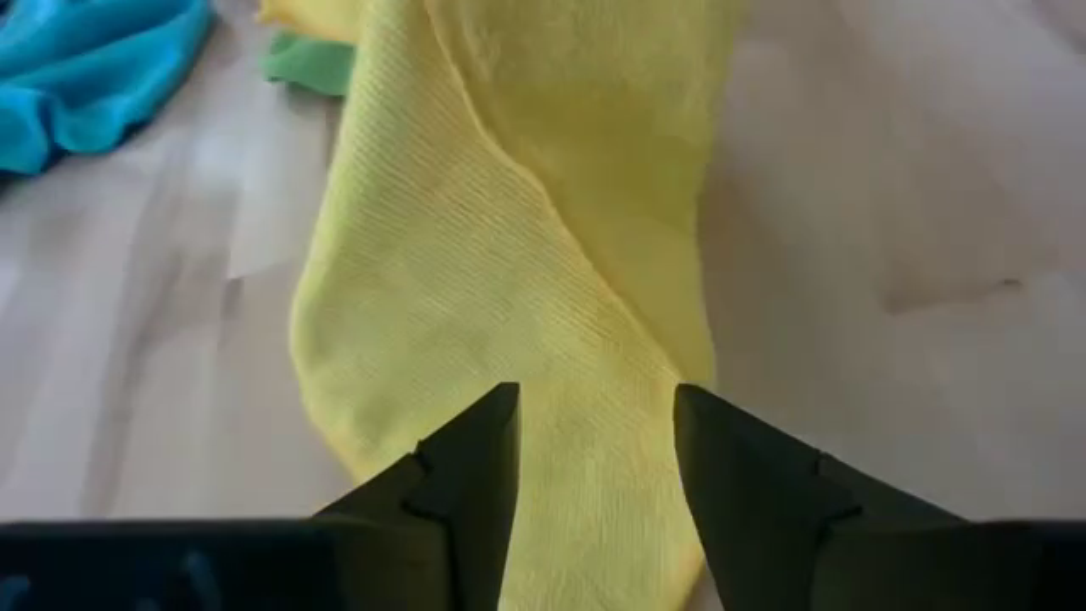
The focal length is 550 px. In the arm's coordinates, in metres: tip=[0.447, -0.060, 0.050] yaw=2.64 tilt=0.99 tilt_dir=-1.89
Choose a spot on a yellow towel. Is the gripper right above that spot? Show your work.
Yellow towel: at (503, 265)
Spot straight below the gripper: (626, 467)
Offset right in the picture: about -0.025 m
Offset up in the picture: about 0.047 m
Picture right, in the arm's axes = (cos(yaw), sin(yaw)) = (cos(2.64), sin(2.64)) = (-0.877, 0.481)
Picture up, in the arm's axes = (-sin(yaw), cos(yaw)) = (-0.481, -0.877)
Move = offset right * picture right + offset up * picture up = -0.025 * (-0.877, 0.481) + 0.047 * (-0.481, -0.877) = (-0.001, -0.053) m
New position = tip + move = (0.447, -0.060) + (-0.001, -0.053) = (0.446, -0.113) m
Distance to move = sqrt((-0.001)^2 + (-0.053)^2) = 0.053 m
Lined up (within 0.02 m)? 0.053 >= 0.02, so no
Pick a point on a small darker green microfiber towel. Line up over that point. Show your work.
Small darker green microfiber towel: at (311, 61)
Spot straight below the gripper: (626, 467)
Offset right in the picture: about -0.133 m
Offset up in the picture: about 0.205 m
Picture right, in the arm's axes = (cos(yaw), sin(yaw)) = (cos(2.64), sin(2.64)) = (-0.877, 0.481)
Picture up, in the arm's axes = (-sin(yaw), cos(yaw)) = (-0.481, -0.877)
Move = offset right * picture right + offset up * picture up = -0.133 * (-0.877, 0.481) + 0.205 * (-0.481, -0.877) = (0.018, -0.244) m
New position = tip + move = (0.447, -0.060) + (0.018, -0.244) = (0.465, -0.304) m
Distance to move = sqrt(0.018^2 + (-0.244)^2) = 0.245 m
Already lined up (within 0.02 m)? 0.245 >= 0.02, so no
